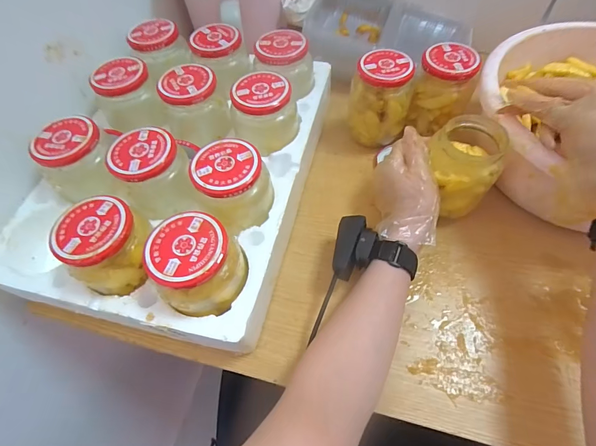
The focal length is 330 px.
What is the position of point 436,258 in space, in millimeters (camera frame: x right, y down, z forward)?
(168, 43, 403)

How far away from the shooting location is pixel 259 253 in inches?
13.52

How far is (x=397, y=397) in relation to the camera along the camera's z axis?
12.85 inches

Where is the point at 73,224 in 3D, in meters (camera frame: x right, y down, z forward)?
(-0.205, 0.001, 0.304)

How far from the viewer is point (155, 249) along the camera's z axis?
0.934 feet

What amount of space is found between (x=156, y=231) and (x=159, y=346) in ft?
0.505

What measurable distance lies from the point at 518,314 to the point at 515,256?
0.071 m

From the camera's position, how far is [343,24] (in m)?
0.596

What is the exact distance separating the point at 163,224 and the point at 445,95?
37.4 cm

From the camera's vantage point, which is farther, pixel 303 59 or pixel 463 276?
pixel 303 59

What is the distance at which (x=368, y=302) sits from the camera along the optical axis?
0.333 metres

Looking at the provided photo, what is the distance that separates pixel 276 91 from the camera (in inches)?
15.09

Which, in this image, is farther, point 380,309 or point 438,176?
point 438,176

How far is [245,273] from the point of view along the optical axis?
0.328 meters

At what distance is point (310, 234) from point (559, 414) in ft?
1.003

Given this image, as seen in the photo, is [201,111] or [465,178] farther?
[201,111]

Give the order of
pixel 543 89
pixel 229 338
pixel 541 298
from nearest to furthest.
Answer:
pixel 229 338
pixel 543 89
pixel 541 298

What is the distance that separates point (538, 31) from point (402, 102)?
199 millimetres

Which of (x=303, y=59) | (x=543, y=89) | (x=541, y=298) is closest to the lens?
(x=543, y=89)

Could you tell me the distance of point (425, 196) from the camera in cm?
35.7

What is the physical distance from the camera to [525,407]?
0.322m

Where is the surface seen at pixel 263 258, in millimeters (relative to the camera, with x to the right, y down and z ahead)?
(-35, 37, 341)

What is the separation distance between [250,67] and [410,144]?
0.250 m
